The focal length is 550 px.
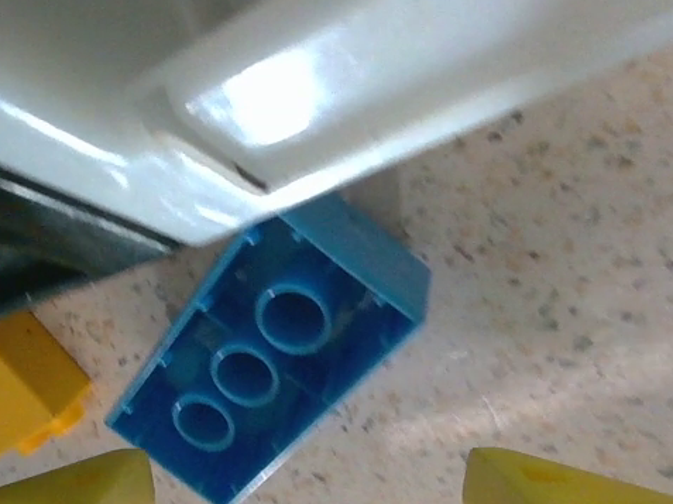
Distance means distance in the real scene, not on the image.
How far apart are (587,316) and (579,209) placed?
21 millimetres

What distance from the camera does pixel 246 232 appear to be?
85 mm

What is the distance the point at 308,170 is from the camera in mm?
67

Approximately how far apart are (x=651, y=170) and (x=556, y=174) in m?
0.01

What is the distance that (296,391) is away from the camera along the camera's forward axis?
0.10 meters

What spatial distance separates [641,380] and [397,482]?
0.189ft

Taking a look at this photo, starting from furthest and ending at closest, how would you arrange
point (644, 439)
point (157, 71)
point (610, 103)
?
point (644, 439) → point (610, 103) → point (157, 71)

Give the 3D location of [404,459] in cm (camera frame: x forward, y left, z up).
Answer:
(12.7, -1.5, -4.8)

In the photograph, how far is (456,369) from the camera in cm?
11.5

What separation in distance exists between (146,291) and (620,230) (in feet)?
0.32

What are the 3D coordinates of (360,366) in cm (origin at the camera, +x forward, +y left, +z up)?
(9.0, -0.4, -1.9)

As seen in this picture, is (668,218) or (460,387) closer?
(668,218)

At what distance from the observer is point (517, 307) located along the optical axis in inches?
4.20

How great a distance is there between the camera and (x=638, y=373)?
0.352ft

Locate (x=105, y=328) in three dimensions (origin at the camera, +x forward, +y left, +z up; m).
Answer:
(0.130, 0.056, -0.018)

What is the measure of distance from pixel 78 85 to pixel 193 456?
83 mm

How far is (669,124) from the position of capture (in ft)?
0.29

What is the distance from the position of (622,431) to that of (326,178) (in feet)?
0.28

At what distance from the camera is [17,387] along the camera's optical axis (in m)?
0.12

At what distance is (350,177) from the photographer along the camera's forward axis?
6.9 centimetres

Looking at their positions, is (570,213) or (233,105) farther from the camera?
(570,213)

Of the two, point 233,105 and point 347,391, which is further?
point 347,391

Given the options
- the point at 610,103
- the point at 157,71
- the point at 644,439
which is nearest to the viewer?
the point at 157,71
